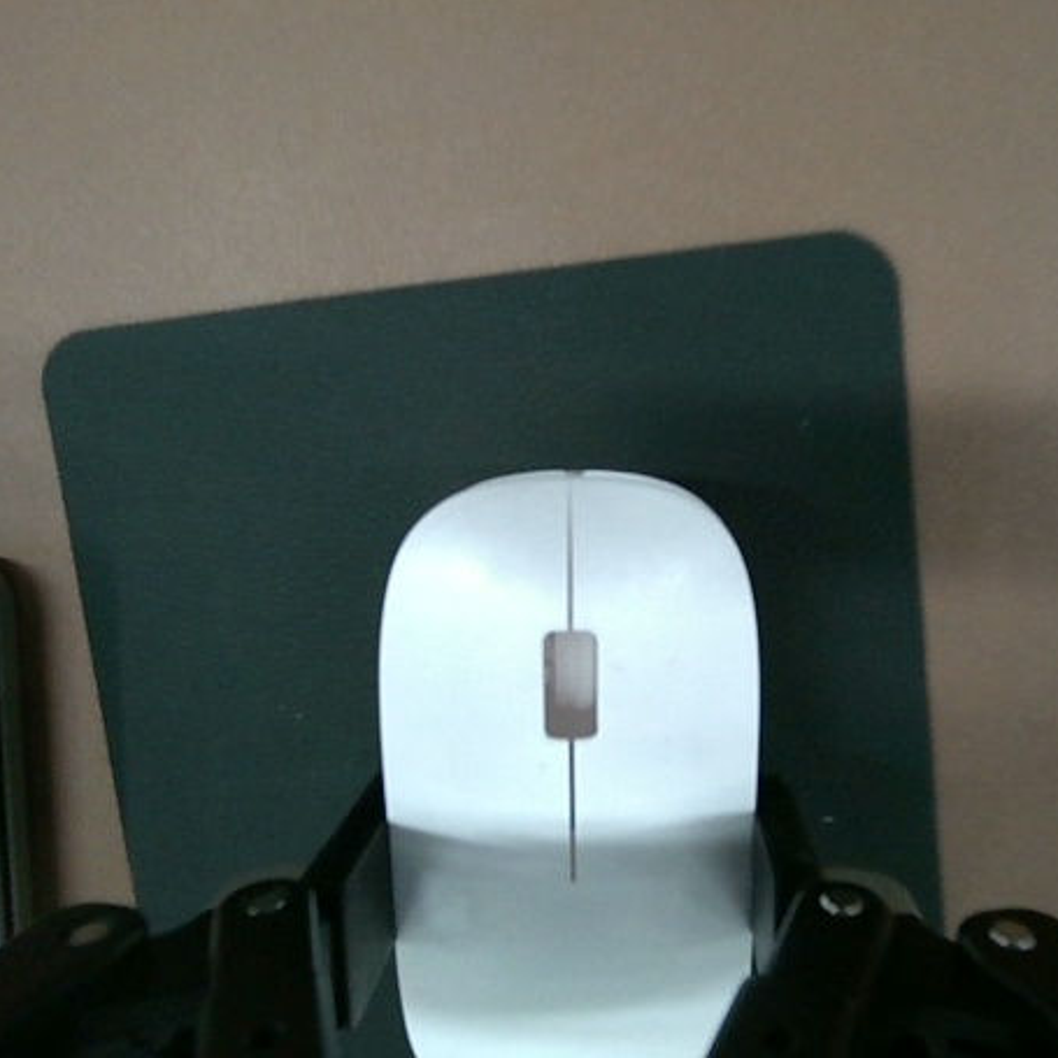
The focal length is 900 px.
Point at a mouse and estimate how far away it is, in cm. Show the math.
Location: (573, 687)
Edge pixels: (382, 763), (756, 763)
Apparent size = 756 - 382 = 374 px
Actual size ≈ 5.8 cm
Depth = focal length × actual size / apparent size = 900 × 5.8 / 374 = 14.0 cm
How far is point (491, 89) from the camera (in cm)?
16.2
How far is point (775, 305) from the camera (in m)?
0.161
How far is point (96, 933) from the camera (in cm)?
10.5
